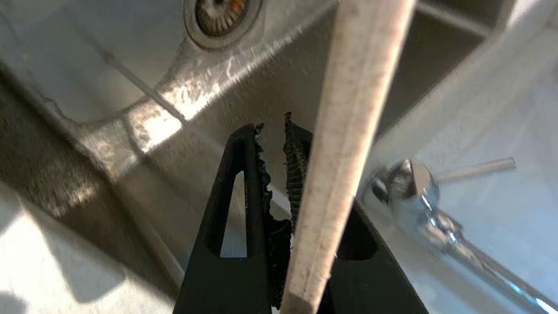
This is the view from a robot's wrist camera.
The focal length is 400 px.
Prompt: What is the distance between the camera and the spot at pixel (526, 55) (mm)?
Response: 629 mm

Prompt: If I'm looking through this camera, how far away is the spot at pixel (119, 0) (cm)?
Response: 37.5 cm

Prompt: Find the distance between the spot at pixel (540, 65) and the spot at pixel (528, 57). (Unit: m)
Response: 0.020 m

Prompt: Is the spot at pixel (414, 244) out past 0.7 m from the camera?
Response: no

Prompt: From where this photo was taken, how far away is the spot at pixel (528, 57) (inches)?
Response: 24.7 in

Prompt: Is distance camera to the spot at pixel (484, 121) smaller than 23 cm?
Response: no

